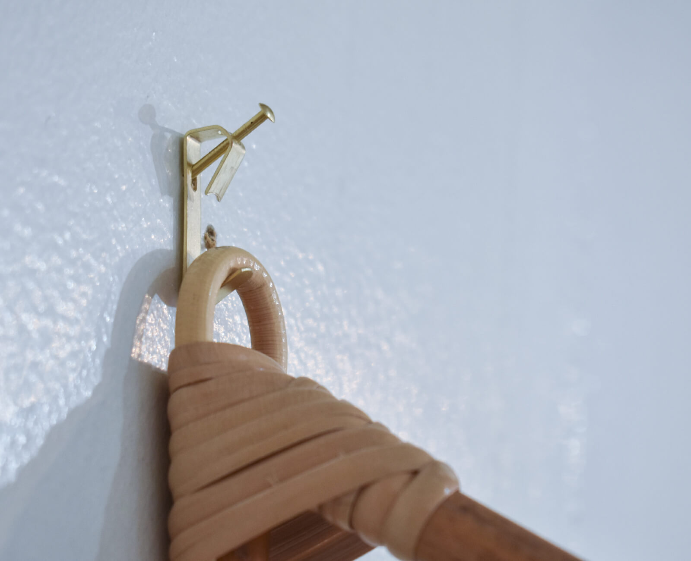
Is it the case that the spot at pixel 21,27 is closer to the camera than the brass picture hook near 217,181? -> Yes
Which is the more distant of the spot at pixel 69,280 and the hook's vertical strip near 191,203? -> hook's vertical strip near 191,203
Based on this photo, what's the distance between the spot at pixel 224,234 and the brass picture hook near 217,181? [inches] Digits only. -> 0.8
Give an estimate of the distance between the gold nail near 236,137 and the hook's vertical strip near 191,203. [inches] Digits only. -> 0.6
